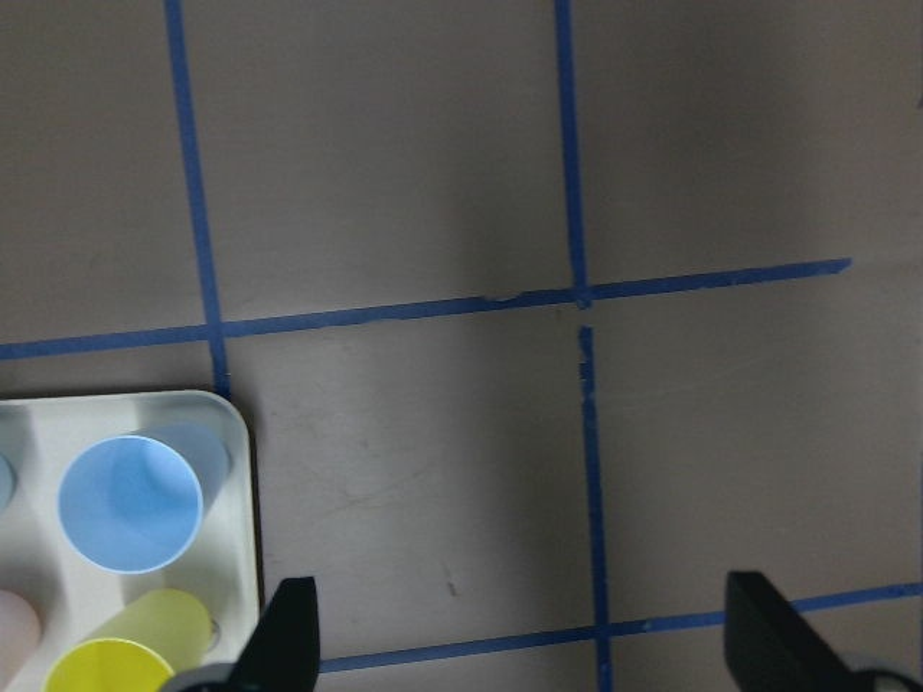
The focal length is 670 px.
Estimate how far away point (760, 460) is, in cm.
46.3
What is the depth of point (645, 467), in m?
0.459
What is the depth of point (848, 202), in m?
0.446
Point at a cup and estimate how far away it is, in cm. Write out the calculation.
Pixel: (136, 496)
Opposite edges: (130, 434), (162, 567)
Apparent span = sqrt((162 - 130)^2 + (567 - 434)^2) = 137 px
Actual span: about 8.2 cm
Distance from the camera = focal length * actual span / apparent span = 670 * 8.2 / 137 = 40.1 cm
